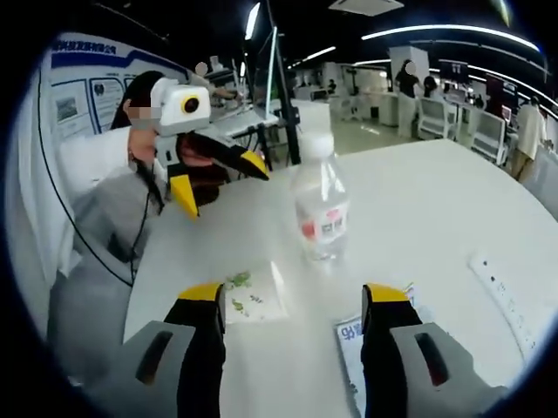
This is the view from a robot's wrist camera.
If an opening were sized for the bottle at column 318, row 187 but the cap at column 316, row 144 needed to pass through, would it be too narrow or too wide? too wide
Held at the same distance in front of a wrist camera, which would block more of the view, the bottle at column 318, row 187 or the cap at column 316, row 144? the bottle
